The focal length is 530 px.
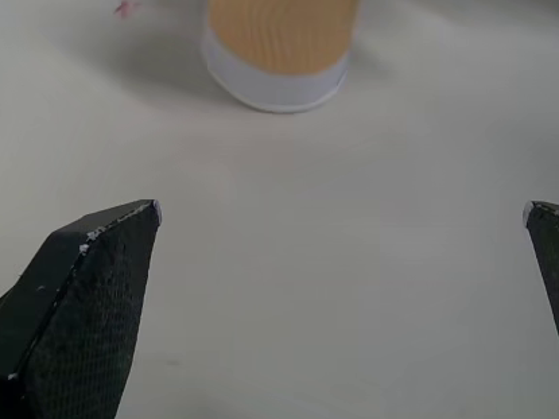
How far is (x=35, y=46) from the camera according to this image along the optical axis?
0.224 meters

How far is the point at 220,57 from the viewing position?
211 millimetres

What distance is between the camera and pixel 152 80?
0.225 metres

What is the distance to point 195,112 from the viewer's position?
22.1 cm

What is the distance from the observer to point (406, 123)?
9.19 inches

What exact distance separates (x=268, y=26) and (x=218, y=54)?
29 millimetres

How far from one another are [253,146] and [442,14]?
0.449 ft

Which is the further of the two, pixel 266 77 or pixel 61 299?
pixel 266 77

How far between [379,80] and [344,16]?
0.171 ft

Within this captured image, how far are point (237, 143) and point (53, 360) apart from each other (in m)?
0.160

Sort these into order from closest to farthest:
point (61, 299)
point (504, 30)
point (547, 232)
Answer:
point (61, 299) < point (547, 232) < point (504, 30)

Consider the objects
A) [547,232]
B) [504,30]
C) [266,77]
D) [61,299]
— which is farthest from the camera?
[504,30]

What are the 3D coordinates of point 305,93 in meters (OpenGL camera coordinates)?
(0.011, 0.048, -0.219)

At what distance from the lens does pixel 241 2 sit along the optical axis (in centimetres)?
18.9

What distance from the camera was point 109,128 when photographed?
0.211 metres

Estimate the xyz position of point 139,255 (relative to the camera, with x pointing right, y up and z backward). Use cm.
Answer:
(-2.4, -0.8, -9.3)

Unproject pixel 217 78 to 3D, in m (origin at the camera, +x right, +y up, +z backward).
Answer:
(-0.026, 0.055, -0.222)

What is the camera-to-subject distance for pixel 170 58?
0.232 m

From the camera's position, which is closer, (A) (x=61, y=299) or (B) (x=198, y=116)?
(A) (x=61, y=299)

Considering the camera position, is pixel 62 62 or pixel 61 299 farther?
pixel 62 62

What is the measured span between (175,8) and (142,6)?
0.015m

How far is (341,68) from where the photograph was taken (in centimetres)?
22.5

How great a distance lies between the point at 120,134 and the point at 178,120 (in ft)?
0.077
